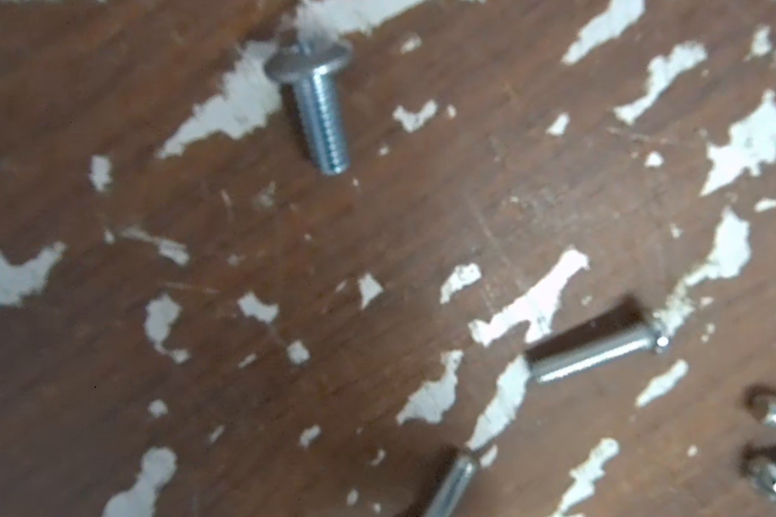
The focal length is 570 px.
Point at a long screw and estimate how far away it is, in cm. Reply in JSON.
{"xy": [640, 337], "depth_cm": 9.4}
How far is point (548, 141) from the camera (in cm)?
8.6
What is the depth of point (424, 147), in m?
0.084
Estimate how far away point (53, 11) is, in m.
0.071
